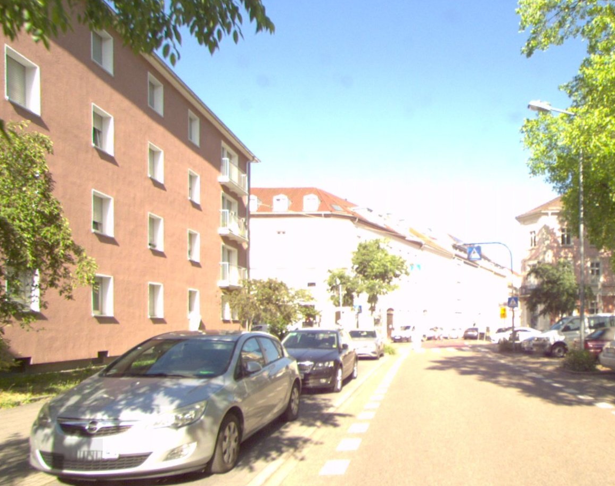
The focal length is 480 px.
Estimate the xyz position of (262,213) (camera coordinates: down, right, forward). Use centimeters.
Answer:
(-252, -346, 4820)

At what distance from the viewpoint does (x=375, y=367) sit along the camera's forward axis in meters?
18.0

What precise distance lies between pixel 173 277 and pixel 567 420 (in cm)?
1877

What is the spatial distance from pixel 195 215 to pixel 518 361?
54.6 ft

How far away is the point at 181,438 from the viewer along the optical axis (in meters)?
4.81

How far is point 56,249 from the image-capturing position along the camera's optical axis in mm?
11342

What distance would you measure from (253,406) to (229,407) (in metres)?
0.49

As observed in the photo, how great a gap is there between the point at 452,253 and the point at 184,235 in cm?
5282

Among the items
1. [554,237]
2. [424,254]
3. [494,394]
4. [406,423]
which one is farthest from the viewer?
[424,254]

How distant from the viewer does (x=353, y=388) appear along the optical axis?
12.1 meters

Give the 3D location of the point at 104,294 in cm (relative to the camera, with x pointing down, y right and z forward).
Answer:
(191, -666, 1892)

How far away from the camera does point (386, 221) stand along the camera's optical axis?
5740cm

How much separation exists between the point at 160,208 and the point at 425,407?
16.3 metres

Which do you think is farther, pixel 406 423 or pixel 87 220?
pixel 87 220

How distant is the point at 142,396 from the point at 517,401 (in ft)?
23.7

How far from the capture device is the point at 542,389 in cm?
1068

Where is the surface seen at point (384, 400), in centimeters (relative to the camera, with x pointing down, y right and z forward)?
(337, 168, 1005)

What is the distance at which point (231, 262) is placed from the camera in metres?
30.4

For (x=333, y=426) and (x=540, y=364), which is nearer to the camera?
(x=333, y=426)

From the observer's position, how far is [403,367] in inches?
683

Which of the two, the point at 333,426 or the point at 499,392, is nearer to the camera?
the point at 333,426

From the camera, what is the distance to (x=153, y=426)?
4.72 metres

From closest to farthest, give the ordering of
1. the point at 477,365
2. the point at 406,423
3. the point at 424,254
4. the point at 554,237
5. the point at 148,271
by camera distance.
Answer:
the point at 406,423
the point at 477,365
the point at 148,271
the point at 554,237
the point at 424,254
